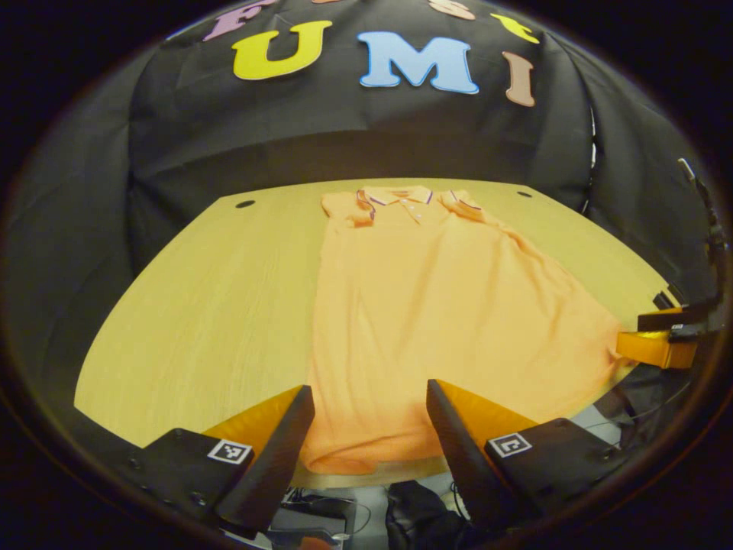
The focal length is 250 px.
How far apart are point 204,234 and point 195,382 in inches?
15.22

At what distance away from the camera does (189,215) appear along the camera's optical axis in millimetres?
707

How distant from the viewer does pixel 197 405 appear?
0.151m

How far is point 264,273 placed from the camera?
12.33 inches

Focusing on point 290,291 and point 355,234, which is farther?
point 355,234

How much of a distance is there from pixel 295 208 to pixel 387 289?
361 millimetres

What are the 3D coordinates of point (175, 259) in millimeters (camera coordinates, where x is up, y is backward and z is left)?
(36, -356, 357)

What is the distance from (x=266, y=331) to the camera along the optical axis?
9.09 inches

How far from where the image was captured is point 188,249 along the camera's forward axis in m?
0.384

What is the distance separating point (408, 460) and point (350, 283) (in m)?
0.220

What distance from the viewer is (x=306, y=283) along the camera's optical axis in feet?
0.971

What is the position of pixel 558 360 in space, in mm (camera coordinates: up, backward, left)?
(-96, -174, -194)

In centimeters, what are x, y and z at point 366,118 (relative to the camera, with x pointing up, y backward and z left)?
(52.6, -58.1, -0.2)

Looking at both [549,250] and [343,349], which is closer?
[343,349]

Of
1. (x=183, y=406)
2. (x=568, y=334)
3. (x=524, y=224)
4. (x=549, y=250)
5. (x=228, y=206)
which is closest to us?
(x=183, y=406)

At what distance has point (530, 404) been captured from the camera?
0.145 metres

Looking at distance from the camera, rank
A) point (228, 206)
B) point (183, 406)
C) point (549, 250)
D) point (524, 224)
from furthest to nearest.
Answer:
point (228, 206) > point (524, 224) > point (549, 250) > point (183, 406)

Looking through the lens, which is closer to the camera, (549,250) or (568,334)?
(568,334)

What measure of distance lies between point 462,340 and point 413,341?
0.048m

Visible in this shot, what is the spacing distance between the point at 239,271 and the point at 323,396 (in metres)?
0.239

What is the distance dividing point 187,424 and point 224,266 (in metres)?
0.265

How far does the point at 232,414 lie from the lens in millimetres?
150

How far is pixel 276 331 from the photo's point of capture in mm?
232
